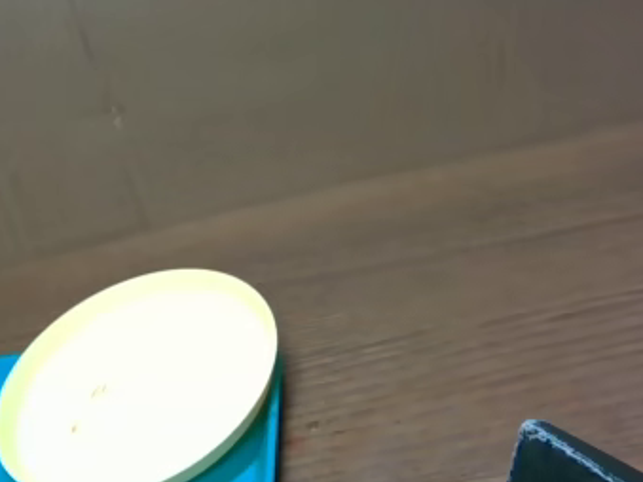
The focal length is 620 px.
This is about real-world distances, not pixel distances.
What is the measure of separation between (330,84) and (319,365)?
0.988 feet

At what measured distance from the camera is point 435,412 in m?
0.346

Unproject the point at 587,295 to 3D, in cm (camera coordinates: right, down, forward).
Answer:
(15.9, 3.3, 41.0)

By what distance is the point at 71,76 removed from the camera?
567 millimetres

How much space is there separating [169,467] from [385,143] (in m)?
0.397

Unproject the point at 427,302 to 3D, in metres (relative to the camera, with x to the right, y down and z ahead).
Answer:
(0.069, 0.041, 0.433)

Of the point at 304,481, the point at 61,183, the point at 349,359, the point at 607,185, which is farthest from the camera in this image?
the point at 61,183

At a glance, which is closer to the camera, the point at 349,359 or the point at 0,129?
the point at 349,359

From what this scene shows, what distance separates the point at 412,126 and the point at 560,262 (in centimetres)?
22.5

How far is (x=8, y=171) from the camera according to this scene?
0.602 m

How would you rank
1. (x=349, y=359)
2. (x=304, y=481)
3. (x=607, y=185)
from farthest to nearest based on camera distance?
(x=607, y=185) > (x=349, y=359) > (x=304, y=481)

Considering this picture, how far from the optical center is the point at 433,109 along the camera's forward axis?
2.008 ft

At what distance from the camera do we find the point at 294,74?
1.922 feet

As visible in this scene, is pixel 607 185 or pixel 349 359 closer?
pixel 349 359

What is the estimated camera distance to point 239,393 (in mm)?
361

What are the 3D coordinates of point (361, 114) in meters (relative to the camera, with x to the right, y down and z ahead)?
(0.036, -0.122, 0.608)

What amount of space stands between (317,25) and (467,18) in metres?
0.133

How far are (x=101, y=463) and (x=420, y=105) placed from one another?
0.432 metres

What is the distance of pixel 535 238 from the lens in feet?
1.575

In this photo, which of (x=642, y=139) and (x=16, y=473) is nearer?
(x=16, y=473)

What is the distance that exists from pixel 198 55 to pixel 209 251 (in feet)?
0.610

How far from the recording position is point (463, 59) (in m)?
0.594

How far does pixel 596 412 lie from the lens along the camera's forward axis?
33.0 cm
